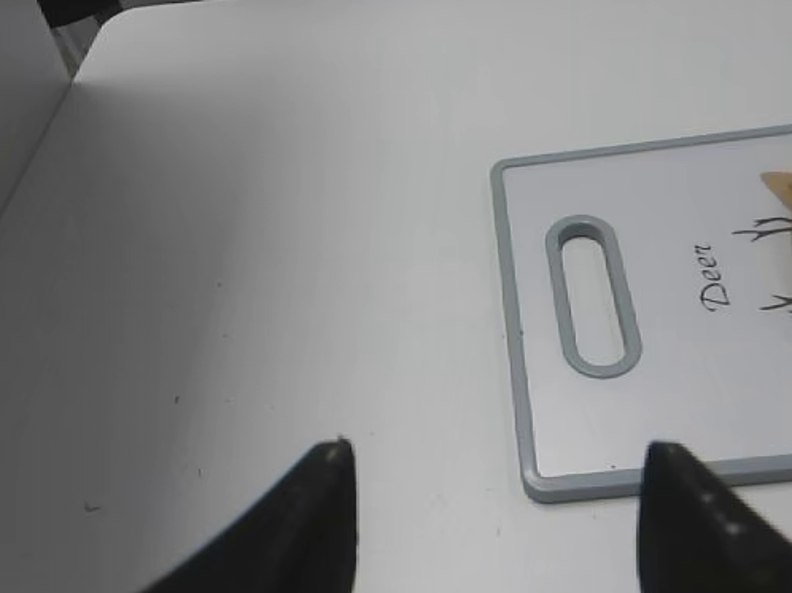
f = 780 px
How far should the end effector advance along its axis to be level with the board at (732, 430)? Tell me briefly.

About 21.5 cm.

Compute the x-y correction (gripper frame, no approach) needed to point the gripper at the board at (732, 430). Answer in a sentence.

You'd move 11.1 cm right and 11.3 cm down.

